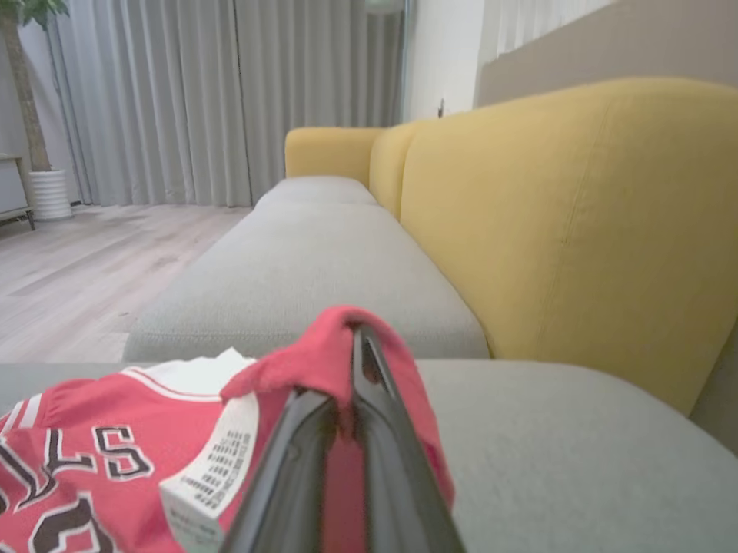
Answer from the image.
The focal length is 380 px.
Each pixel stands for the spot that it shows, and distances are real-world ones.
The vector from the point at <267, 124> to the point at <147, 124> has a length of 103.2 cm.
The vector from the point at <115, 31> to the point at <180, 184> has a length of 125.1 cm.
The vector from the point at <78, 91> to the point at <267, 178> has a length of 171.3 cm.
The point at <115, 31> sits 298.8 cm from the camera.
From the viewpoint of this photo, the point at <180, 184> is 340.4 cm away.
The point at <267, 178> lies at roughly 346.1 cm from the camera.
